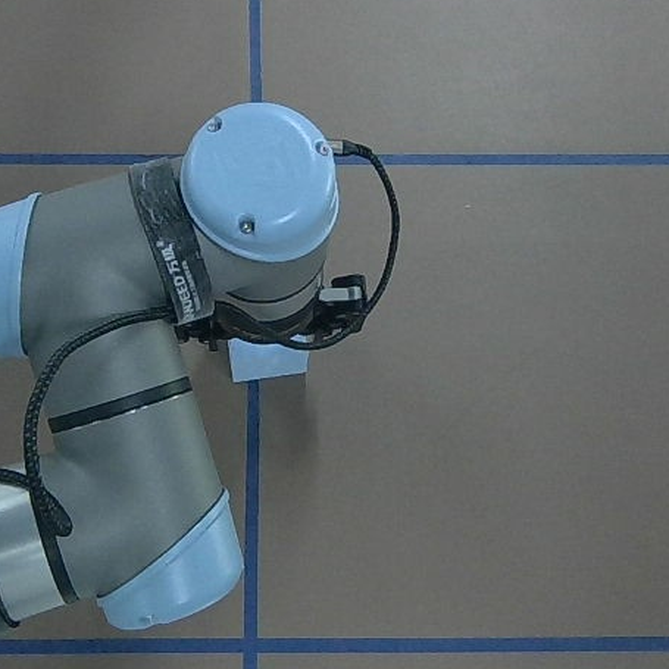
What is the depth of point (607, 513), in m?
0.795
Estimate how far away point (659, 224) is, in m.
0.883
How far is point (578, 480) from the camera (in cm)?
80.0
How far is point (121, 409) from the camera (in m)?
0.496
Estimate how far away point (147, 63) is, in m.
0.933
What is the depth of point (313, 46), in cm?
94.0
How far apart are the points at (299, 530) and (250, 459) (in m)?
0.066
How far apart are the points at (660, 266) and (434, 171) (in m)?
0.206
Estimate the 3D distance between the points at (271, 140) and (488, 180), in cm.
44.1
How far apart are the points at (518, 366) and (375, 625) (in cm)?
23.3
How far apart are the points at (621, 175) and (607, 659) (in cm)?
40.1
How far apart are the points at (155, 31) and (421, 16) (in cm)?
24.6
